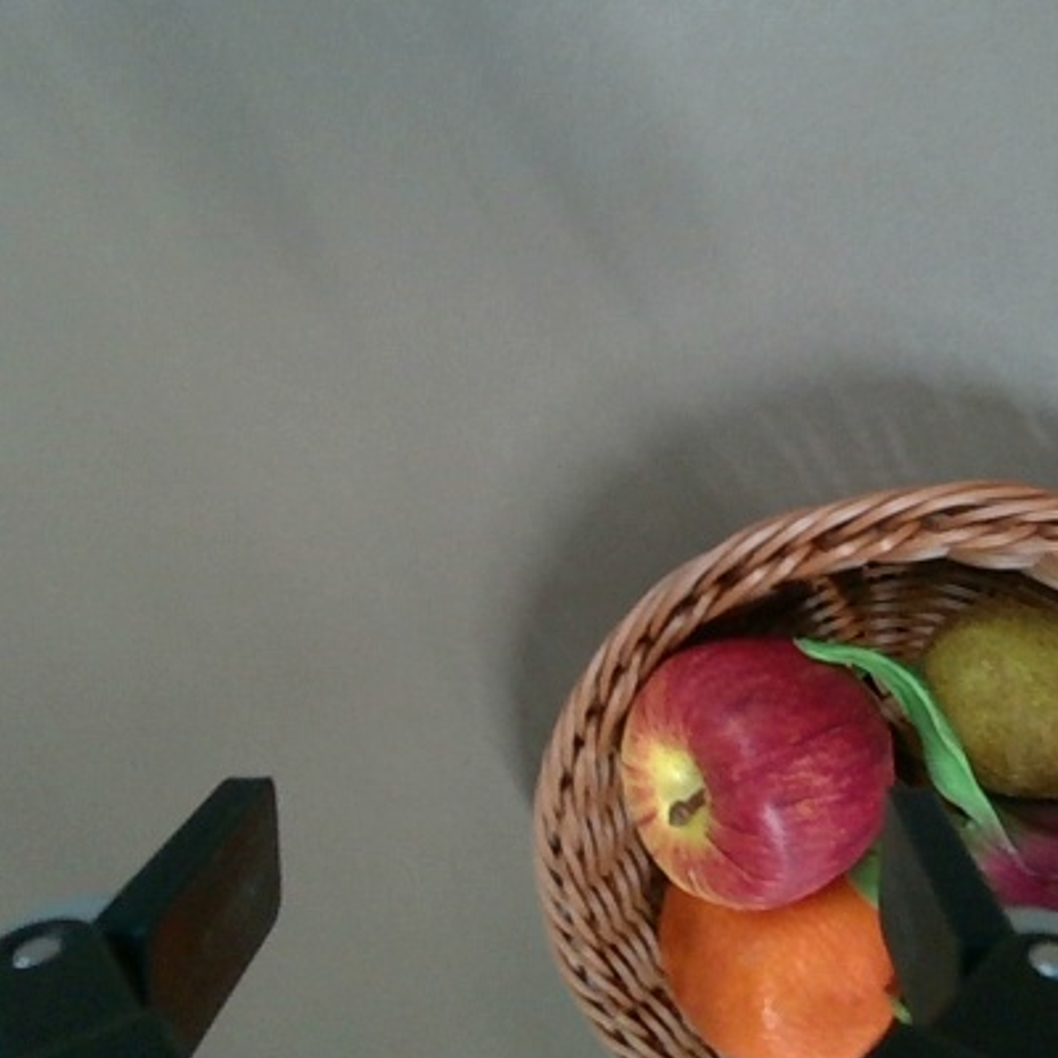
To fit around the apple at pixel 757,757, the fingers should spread 0.074 m.
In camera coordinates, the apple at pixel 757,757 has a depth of 0.254 m.
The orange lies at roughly 0.286 m from the camera.
